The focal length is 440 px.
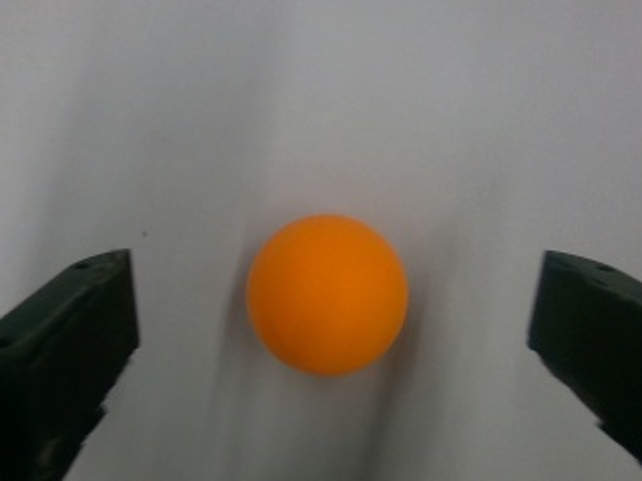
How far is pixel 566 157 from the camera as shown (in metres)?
0.135

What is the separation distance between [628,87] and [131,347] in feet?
0.511

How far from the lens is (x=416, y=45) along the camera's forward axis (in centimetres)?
13.9

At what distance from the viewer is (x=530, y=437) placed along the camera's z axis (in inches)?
5.18

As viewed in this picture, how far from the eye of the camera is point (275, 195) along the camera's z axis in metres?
0.138

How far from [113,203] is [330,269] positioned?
0.083 m

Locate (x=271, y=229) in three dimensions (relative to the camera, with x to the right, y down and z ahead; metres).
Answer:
(-0.016, -0.004, 0.137)

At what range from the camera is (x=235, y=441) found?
13.4cm

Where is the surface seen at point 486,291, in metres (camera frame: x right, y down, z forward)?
(0.050, 0.015, 0.134)

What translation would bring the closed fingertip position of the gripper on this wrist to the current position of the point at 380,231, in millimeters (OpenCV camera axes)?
(15, -10, 22)

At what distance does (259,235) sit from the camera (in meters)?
0.137

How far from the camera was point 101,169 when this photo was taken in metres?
0.140

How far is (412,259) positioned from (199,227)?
68 mm

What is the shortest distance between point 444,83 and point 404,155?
0.085ft

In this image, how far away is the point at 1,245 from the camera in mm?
140

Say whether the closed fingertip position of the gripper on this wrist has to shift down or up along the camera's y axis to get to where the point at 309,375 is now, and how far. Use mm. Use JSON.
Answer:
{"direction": "down", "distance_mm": 34}

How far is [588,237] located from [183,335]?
127 mm

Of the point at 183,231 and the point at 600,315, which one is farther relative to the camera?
the point at 183,231

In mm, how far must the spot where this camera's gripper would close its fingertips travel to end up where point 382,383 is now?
44

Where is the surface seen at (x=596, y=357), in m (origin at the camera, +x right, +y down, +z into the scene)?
(0.048, 0.020, 0.078)

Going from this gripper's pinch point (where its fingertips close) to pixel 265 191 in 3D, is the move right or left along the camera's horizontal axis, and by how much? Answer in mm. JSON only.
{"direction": "left", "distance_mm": 20}

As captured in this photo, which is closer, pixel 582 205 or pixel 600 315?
pixel 600 315

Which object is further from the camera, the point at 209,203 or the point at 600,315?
the point at 209,203

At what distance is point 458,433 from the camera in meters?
0.132

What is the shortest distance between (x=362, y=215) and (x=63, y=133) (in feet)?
0.339
